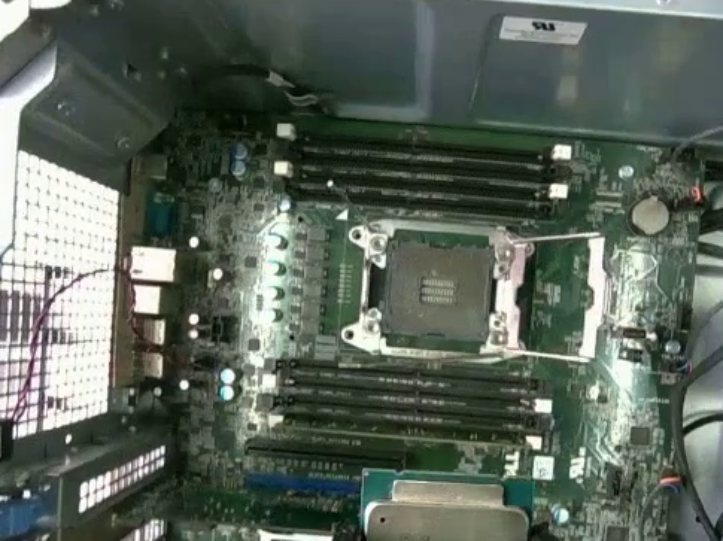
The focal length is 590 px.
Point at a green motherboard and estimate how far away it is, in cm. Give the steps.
Pixel: (439, 300)
Edge pixels: (165, 353), (666, 391)
Apparent span = √((666 − 165)² + (391 − 353)²) = 502 px
Actual span ≈ 28.3 cm
Depth = focal length × actual span ÷ apparent span = 590 × 28.3 ÷ 502 = 33.3 cm
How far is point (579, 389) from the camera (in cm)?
33.4
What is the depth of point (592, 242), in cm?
27.8
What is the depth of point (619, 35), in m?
0.213
